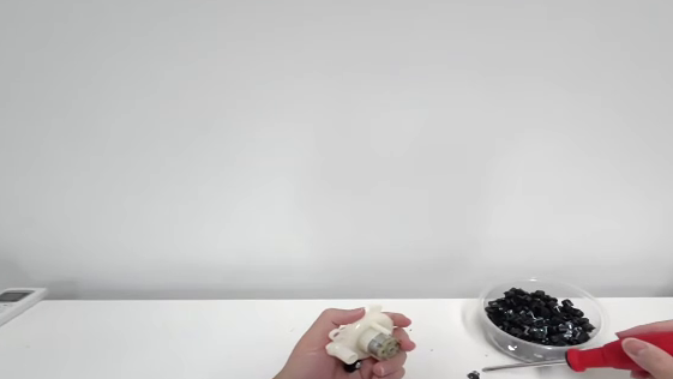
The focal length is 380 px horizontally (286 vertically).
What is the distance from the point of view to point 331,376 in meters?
0.315

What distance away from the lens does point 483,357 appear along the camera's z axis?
0.357 metres

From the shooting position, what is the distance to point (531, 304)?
38.1 centimetres

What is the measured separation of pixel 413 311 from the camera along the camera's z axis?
45.7cm

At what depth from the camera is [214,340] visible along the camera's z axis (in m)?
0.474

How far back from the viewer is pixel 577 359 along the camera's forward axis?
0.859 ft

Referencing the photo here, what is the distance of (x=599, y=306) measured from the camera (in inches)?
13.51

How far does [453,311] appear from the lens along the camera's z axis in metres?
0.443
